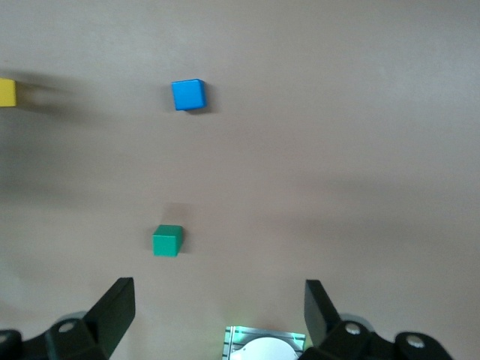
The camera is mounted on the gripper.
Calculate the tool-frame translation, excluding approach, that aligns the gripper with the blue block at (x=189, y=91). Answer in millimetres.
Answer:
Left 77 mm / up 174 mm
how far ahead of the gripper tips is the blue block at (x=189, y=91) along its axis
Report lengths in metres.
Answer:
0.364 m
